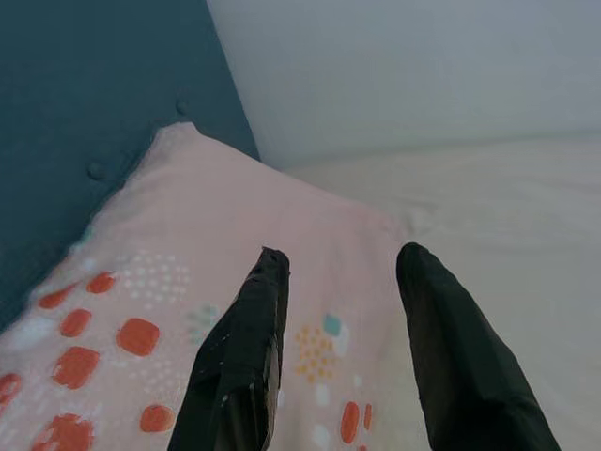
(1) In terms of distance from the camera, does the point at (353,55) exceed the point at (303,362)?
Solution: yes
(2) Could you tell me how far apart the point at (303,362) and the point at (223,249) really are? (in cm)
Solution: It comes to 13.7 cm.
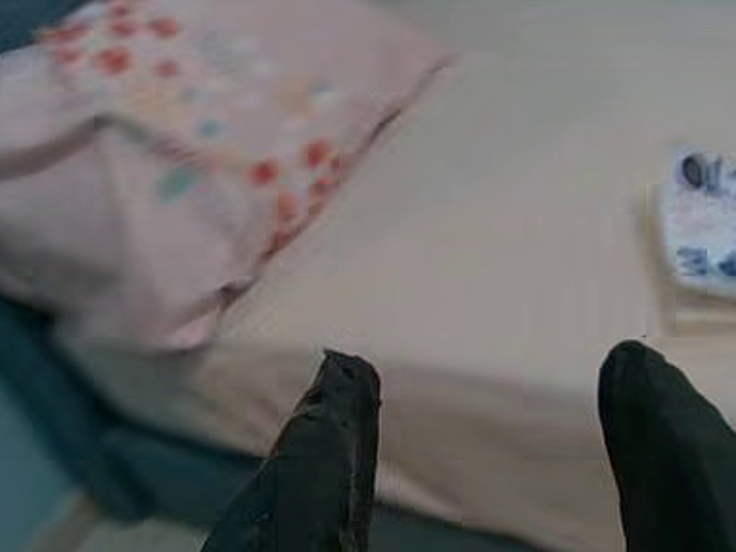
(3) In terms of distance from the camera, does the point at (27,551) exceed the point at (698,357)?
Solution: yes
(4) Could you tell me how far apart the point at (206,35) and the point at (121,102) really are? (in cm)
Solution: It comes to 15.5 cm.
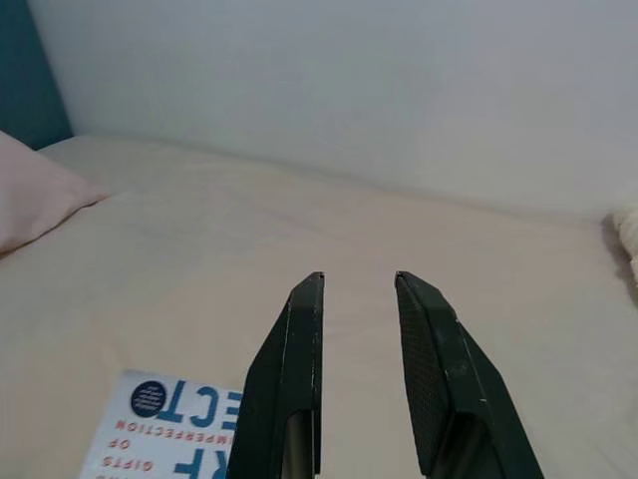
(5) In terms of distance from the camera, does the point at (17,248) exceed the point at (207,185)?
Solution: no
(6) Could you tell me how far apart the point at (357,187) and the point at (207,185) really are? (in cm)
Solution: It comes to 31.7 cm.
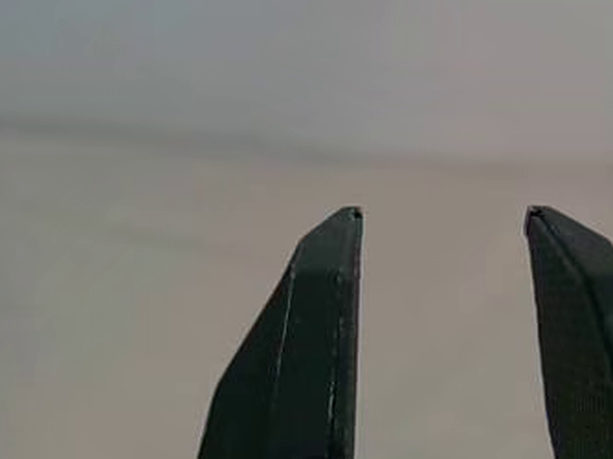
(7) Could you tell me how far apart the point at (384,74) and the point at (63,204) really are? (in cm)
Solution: It comes to 38.4 cm.
